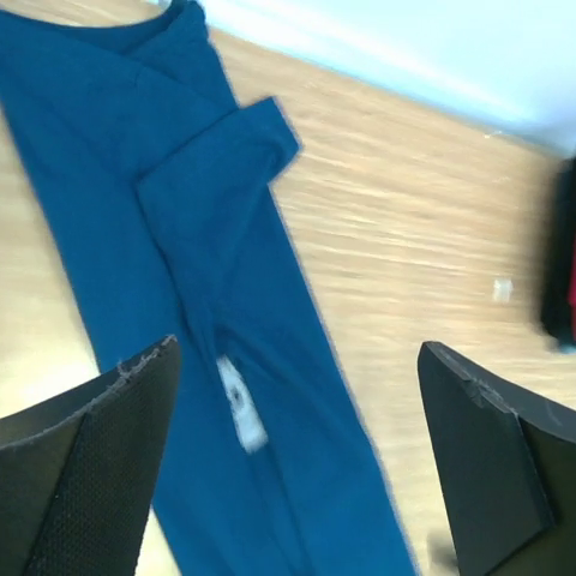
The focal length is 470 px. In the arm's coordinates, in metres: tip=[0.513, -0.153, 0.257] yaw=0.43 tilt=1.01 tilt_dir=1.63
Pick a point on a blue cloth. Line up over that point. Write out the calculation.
Blue cloth: pixel (150, 171)
Spot straight below the gripper: (147, 323)
Gap right in the image ≈ -0.001 m
Gap up in the image ≈ 0.114 m
Image right, in the arm's axes = (cos(yaw), sin(yaw)) = (cos(0.43), sin(0.43)) = (0.909, 0.417)
Image up, in the arm's axes = (-sin(yaw), cos(yaw)) = (-0.417, 0.909)
Move = gap right · image right + gap up · image up = -0.001 · (0.909, 0.417) + 0.114 · (-0.417, 0.909) = (-0.048, 0.103) m
New position = tip + move = (0.513, -0.153) + (-0.048, 0.103) = (0.465, -0.050) m
Distance to move = √((-0.048)² + 0.103²) = 0.114 m
Lined up before the move (within 0.02 m)? 0.114 ≥ 0.02, so no
